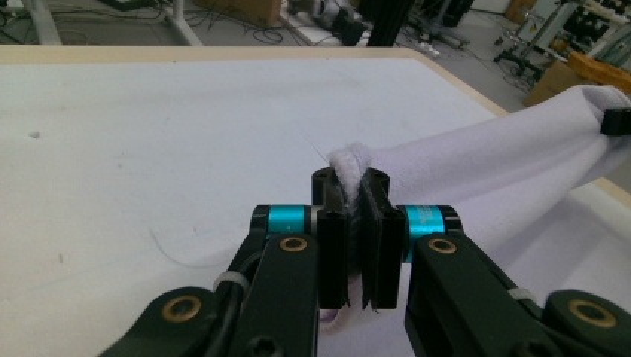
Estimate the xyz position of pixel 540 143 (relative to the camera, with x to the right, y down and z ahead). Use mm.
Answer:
(168, -26, 239)

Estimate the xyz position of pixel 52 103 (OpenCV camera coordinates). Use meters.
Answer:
(-0.193, -0.055, 0.235)

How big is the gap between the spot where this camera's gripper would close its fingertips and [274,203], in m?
0.121

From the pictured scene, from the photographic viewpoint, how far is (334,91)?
0.375 meters

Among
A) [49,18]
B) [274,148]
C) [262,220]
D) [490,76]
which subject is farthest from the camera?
[490,76]

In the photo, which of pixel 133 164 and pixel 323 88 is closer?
pixel 133 164

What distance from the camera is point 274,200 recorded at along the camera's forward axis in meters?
0.230

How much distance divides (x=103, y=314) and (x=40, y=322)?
0.076 ft

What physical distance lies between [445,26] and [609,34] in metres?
1.380

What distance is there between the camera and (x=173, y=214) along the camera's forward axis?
7.78 inches

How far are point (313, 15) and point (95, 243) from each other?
7.931ft

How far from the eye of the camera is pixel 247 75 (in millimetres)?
345

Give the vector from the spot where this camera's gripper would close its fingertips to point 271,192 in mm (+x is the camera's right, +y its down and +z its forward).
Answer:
(-42, 3, 121)

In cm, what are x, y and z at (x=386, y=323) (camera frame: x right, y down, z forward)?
(4.1, 8.4, 18.7)

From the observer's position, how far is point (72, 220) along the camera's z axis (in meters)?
0.177

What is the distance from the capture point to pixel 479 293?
56 millimetres

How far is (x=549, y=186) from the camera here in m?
0.235

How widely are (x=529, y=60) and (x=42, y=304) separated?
13.096 ft

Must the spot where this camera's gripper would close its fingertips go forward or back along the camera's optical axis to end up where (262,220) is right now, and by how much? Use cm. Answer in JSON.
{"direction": "back", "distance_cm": 2.9}

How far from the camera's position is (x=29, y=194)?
0.180m

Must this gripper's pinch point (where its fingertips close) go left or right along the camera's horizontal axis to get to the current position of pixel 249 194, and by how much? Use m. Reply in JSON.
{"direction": "left", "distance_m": 0.056}

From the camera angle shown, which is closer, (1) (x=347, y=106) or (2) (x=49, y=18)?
(1) (x=347, y=106)

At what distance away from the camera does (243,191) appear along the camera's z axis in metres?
0.227

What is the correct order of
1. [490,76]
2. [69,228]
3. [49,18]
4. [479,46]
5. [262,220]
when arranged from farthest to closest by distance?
[479,46]
[490,76]
[49,18]
[69,228]
[262,220]

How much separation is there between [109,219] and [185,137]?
0.088 metres

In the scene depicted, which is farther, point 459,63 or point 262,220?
point 459,63

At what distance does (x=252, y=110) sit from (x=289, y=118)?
0.116 ft
